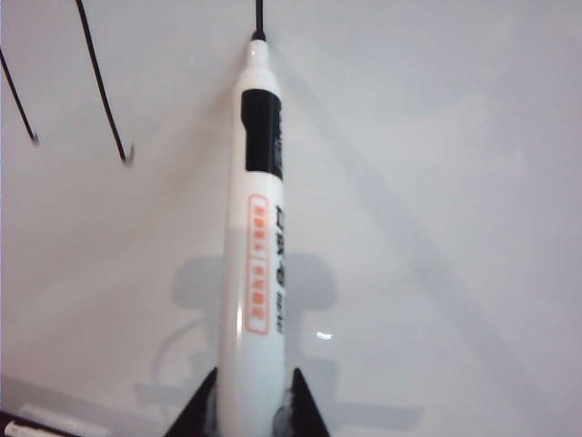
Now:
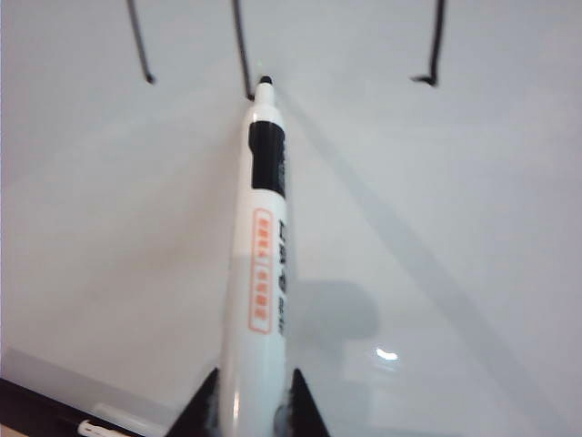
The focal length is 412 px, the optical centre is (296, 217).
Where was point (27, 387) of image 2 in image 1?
out of view
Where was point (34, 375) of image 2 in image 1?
out of view
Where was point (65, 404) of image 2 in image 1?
out of view
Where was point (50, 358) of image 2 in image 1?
out of view
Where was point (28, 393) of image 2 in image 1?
out of view
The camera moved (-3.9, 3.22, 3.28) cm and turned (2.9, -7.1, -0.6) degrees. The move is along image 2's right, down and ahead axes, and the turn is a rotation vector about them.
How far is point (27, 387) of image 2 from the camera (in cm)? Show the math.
Same point in image 1: out of view, so can't triangulate
Depth by eye ≈ 44.6 cm
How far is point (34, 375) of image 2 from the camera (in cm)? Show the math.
Same point in image 1: out of view, so can't triangulate
Depth by eye ≈ 41.9 cm
